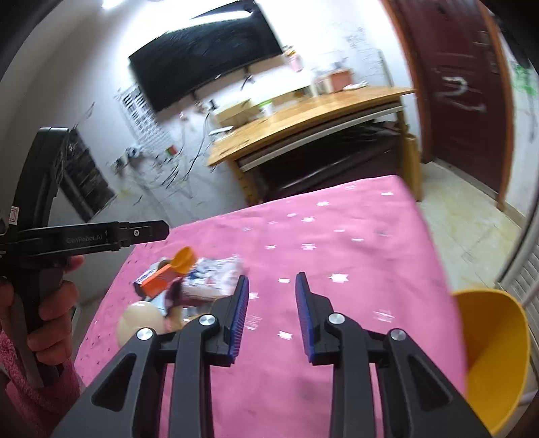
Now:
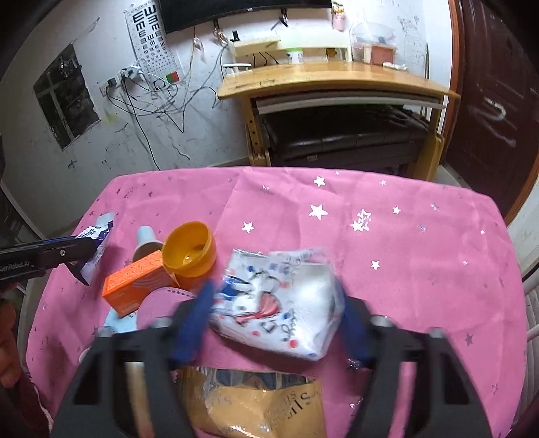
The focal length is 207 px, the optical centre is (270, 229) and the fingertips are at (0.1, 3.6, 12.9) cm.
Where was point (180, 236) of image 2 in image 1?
[180, 255]
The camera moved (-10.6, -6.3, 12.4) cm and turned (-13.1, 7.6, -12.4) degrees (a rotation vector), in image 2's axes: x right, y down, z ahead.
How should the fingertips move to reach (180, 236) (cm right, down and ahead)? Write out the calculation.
Same point in image 1: (180, 255)
Lens distortion: small
Corrected for the turn = (180, 255) rotated by (13.1, -7.6, 12.4) degrees = (146, 183)
Parallax in y = 183 - 236 = -53 px
Pixels from centre = 183 - 229 = -46 px
Depth = (focal length * move down - pixels from centre * move ahead) / parallax = (207 * (-6.3) - (-46) * 12.4) / (-53) = (-1304.1 - (-570.4)) / (-53) = -733.7 / (-53) = 13.8 cm
Right of the camera: about -6.5 cm
Down from the camera: about 0.5 cm
From the fingertips = (right, down, depth) - fingertips = (-6.5, 0.5, 13.8) - (0.1, 3.6, 12.9) = (-6.6, -3.1, 0.9) cm
If I closed now, would that point be between the fingertips? no
